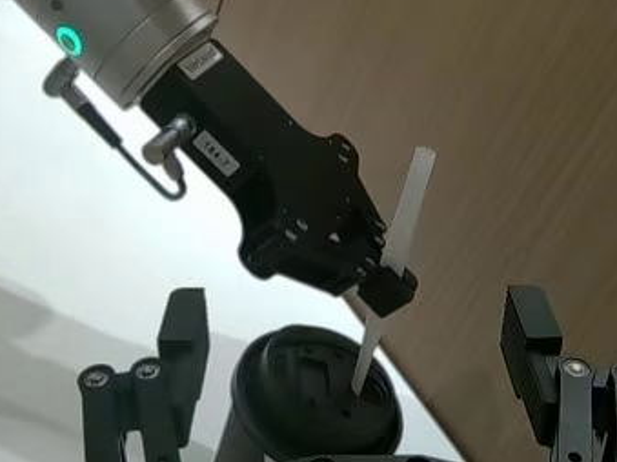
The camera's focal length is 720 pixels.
**Could you figure out which of the point at (472, 115) and the point at (312, 39) is farther away?
(A) the point at (472, 115)
(B) the point at (312, 39)**
(B)

**How far into the scene is the point at (330, 364), counting from the camera?
(A) 18.9 cm
(B) 36.9 cm**
(B)

**Which is closer to the camera if you compare the point at (111, 297) and the point at (4, 441)?
(A) the point at (111, 297)
(B) the point at (4, 441)**
(B)

**The point at (561, 219) and the point at (261, 197): which one is nearer to the camera?
(A) the point at (261, 197)
(B) the point at (561, 219)**
(A)

**In three-dimensional space, how far apart are the point at (561, 219) and the point at (111, 297)?
(A) 30.2 cm
(B) 69.4 cm
(C) 45.8 cm**
(A)

